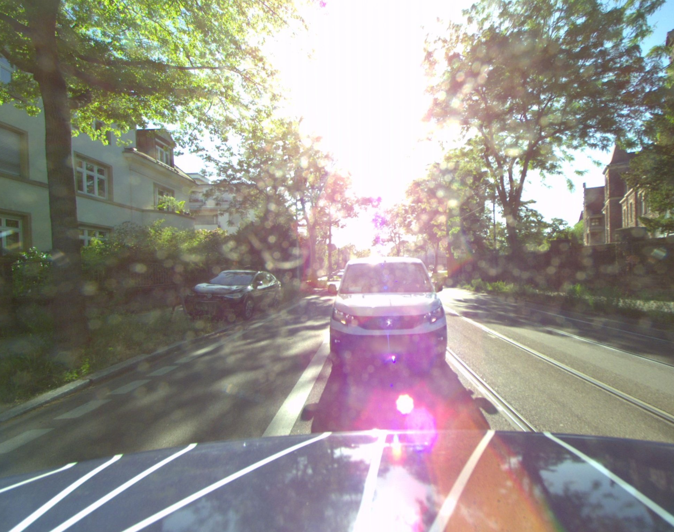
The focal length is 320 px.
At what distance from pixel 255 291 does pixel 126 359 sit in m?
5.35

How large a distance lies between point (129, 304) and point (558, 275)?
1934cm

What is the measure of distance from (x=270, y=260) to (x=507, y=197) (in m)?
20.1

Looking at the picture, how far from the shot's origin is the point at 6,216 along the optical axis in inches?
542

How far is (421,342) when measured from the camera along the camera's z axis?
161 inches

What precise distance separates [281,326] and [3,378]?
590 cm

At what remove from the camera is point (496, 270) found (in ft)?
77.8

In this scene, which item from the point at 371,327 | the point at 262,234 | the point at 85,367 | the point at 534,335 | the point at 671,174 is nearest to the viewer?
the point at 371,327

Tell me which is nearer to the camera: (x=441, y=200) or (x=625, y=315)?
(x=625, y=315)

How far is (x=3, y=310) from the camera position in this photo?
8387 mm

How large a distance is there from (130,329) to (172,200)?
50.1ft

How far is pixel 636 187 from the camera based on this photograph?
13.3 meters

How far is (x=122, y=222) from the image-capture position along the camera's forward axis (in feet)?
62.8

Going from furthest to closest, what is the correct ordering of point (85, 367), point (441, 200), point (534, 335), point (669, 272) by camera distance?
point (441, 200), point (669, 272), point (534, 335), point (85, 367)

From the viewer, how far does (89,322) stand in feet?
22.9

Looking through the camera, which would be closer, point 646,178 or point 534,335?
point 534,335

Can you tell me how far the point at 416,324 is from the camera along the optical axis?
13.8 feet

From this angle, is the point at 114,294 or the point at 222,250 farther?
the point at 222,250

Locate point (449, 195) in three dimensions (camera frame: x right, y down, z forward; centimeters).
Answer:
(888, -542, 2354)

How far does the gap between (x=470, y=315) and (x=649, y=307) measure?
4780 mm

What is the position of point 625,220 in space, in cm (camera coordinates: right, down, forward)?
(4550, -720, 4369)

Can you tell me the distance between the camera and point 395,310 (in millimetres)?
4529

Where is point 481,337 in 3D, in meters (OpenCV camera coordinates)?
(3.44, 1.69, 7.00)
